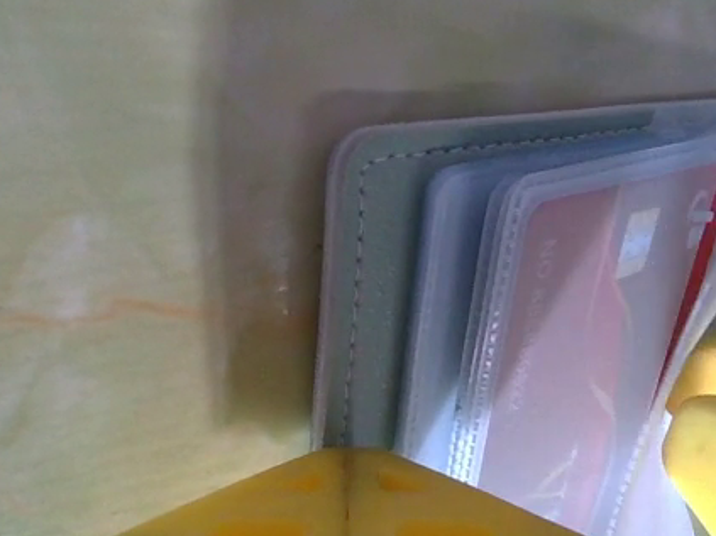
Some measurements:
From the red credit card located at (594, 320), how far is the surface at (596, 279)? I need it in centimetres.
Answer: 0.8 centimeters
What's the distance from my viewpoint to the red credit card located at (594, 320)? I need it in centimetres.
Answer: 10.5 centimeters
how far away is the surface at (75, 491) from the camera in this shot
I need it in centimetres.
Answer: 7.9 centimeters
Please report the distance between the lens and the surface at (303, 274). I need it in centimetres.
Answer: 8.4 centimeters
Give me the depth of the surface at (180, 484). I need it in centimetres.
Answer: 8.7 centimeters
What's the range from the camera to the surface at (222, 137)? I need it in centimetres.
Answer: 7.1 centimeters
quick q: the surface at (102, 188) under 5.1 centimeters from the cam?
Answer: no
Is the gap between the camera and the surface at (26, 345) smaller than 3 centimeters?
Answer: no
